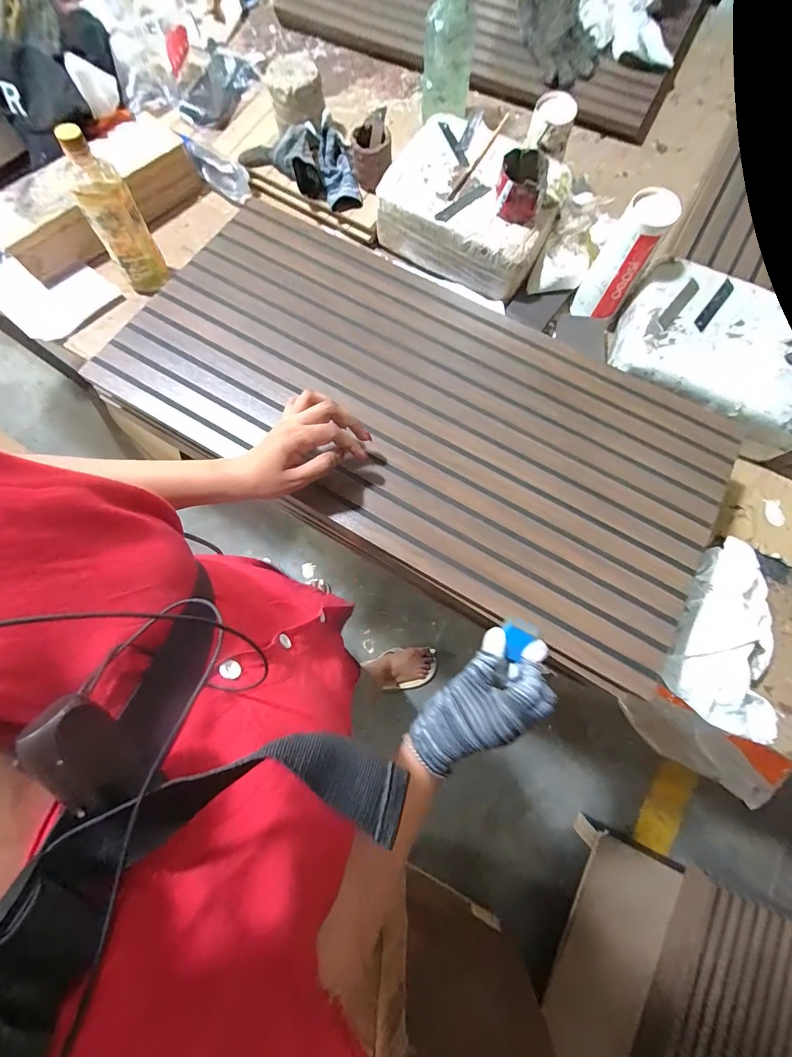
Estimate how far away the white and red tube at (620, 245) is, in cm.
58.3
